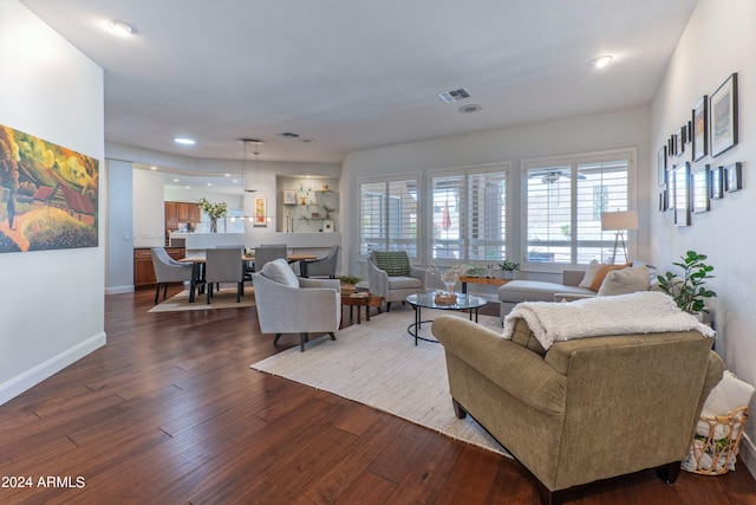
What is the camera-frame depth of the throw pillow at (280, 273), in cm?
344.7
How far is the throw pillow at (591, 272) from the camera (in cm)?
407.4
